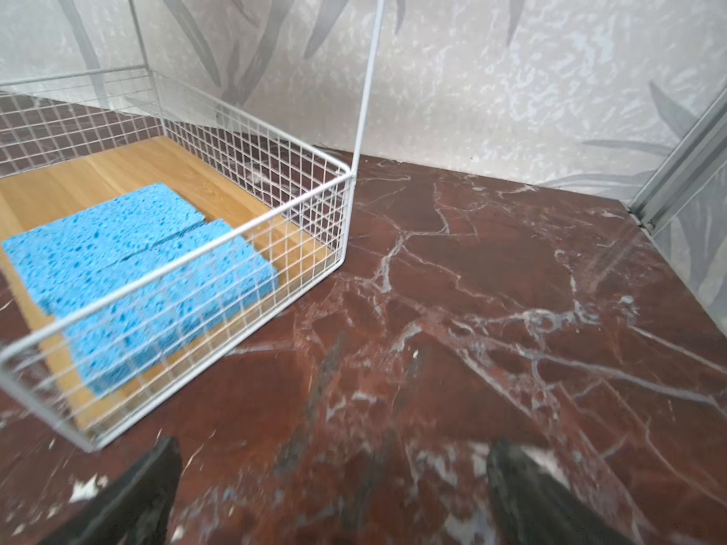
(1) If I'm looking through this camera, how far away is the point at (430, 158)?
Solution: Roughly 459 mm.
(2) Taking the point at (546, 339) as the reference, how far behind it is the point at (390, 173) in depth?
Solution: About 146 mm further away.
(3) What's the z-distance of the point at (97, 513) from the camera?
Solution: Looks like 59 mm.
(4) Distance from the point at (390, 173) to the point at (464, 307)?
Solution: approx 204 mm
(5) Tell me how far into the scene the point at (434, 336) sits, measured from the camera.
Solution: 232 mm.
